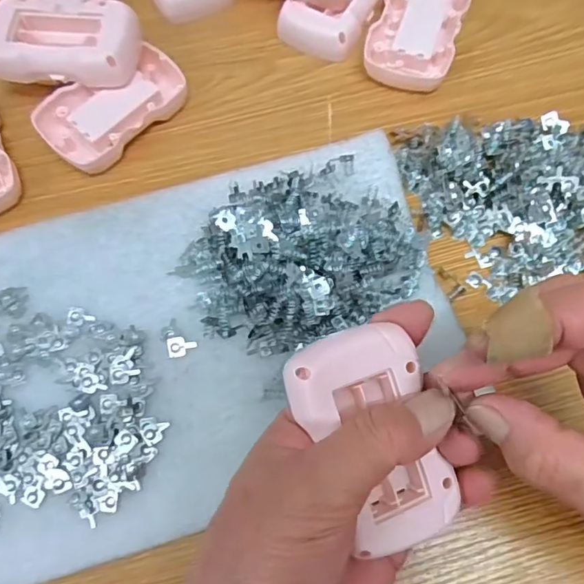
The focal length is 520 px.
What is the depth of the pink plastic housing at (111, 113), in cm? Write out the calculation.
Edge pixels: (54, 151), (169, 57)
Real size ~ 9.1 cm
Apparent size = sqrt((169 - 54)**2 + (151 - 57)**2) = 149 px
Distance = focal length * real size / apparent size = 520 * 9.1 / 149 = 31.8 cm
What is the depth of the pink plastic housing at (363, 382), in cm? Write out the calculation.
Edge pixels: (337, 332), (407, 549)
Real size ~ 8.8 cm
Apparent size = sqrt((407 - 337)**2 + (549 - 332)**2) = 228 px
Distance = focal length * real size / apparent size = 520 * 8.8 / 228 = 20.1 cm
